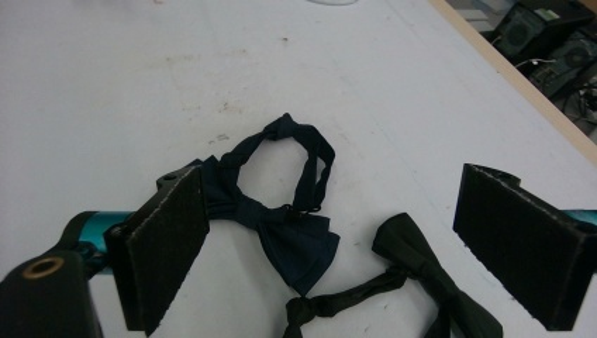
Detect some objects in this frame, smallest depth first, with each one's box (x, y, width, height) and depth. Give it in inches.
1. navy blue bow tie: [191, 114, 148, 182]; 7.4 in
2. black bow tie: [284, 214, 219, 124]; 7.9 in
3. black computer tower: [490, 0, 106, 75]; 48.0 in
4. black computer tower: [529, 23, 68, 76]; 50.7 in

